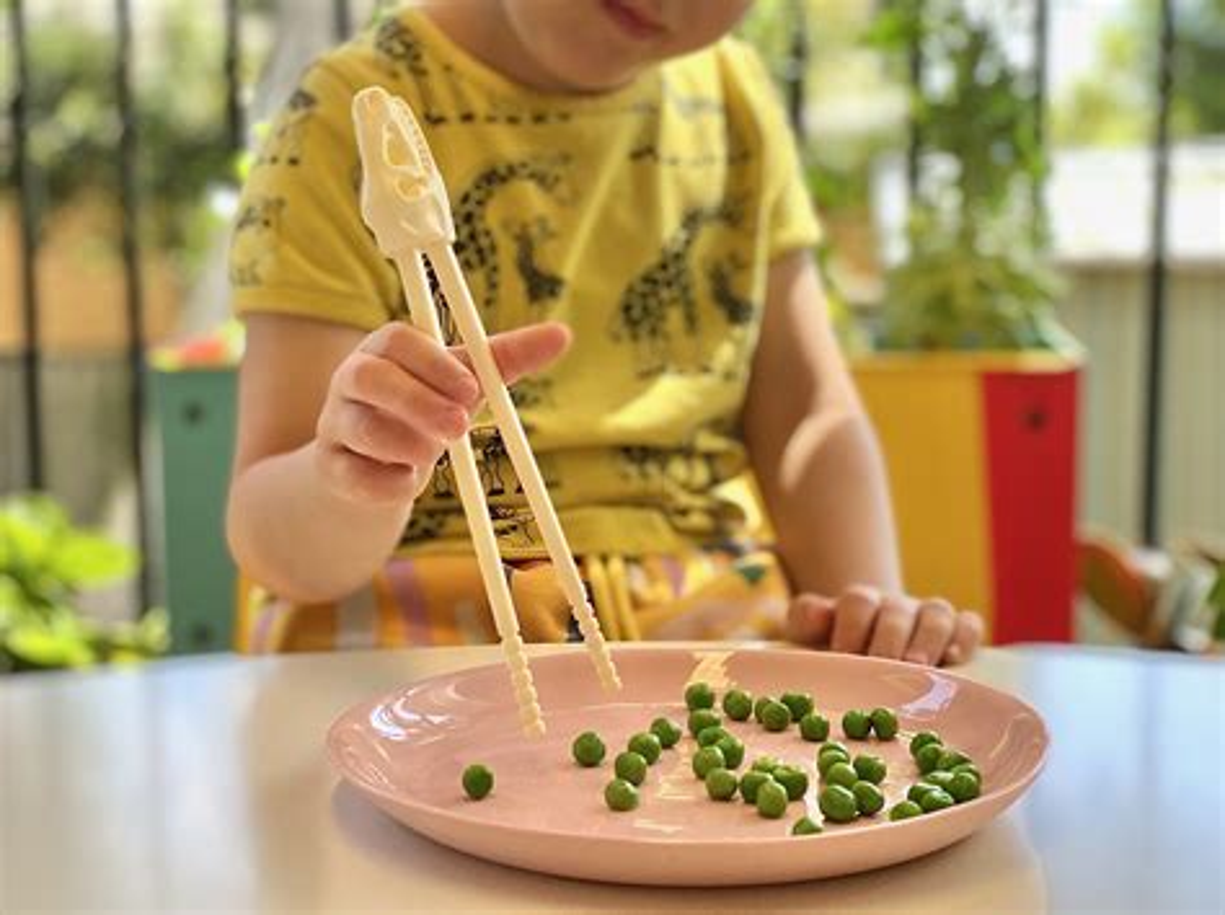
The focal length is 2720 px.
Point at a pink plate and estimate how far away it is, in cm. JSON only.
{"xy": [675, 802], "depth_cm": 87.4}
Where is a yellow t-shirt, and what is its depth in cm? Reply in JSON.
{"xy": [572, 254], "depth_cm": 122.3}
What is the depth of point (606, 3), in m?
1.081
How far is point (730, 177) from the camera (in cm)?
133.8
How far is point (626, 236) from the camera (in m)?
1.261
